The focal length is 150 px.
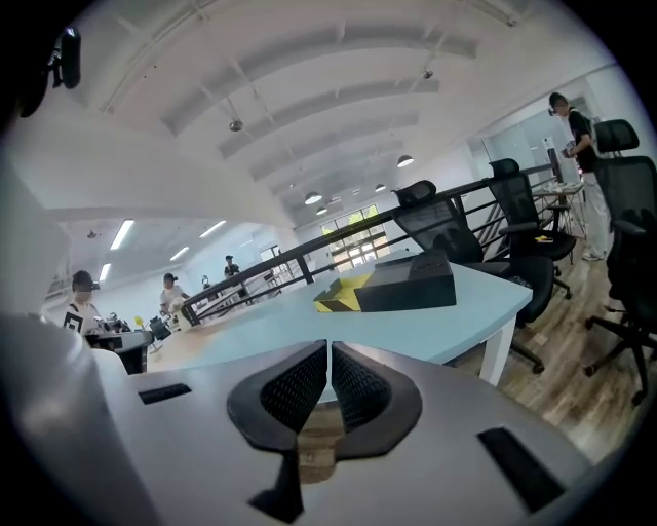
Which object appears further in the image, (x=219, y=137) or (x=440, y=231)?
(x=219, y=137)

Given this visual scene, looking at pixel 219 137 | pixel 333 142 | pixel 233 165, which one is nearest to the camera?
pixel 219 137

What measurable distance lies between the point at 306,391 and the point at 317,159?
543.8 centimetres

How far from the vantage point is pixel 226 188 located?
300.1cm

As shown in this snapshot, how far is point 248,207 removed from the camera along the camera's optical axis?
3.899 metres

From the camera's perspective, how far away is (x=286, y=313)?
668mm

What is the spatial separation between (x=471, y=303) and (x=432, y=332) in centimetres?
12.0

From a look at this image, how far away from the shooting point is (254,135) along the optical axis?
2.654 metres

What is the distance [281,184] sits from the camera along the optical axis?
16.105ft

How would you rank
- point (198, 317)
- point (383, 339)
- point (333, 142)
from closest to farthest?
1. point (383, 339)
2. point (198, 317)
3. point (333, 142)

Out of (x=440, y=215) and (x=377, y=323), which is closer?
(x=377, y=323)

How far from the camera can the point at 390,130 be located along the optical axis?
3.872m

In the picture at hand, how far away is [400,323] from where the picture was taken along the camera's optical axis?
0.335m

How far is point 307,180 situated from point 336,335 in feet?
19.293

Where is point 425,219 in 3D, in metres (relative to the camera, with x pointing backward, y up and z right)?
(-0.851, 0.268, 0.581)

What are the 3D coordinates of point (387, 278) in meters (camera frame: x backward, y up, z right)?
(-0.419, -0.044, 0.159)

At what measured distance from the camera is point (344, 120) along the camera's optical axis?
3.161m

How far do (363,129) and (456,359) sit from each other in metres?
5.340

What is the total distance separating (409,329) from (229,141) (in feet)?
13.812

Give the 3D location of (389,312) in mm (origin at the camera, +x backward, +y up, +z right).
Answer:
(-393, -133, 158)

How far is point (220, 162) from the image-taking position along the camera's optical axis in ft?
8.879

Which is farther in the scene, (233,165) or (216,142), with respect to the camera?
(233,165)

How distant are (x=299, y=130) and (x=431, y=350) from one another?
176.78 inches
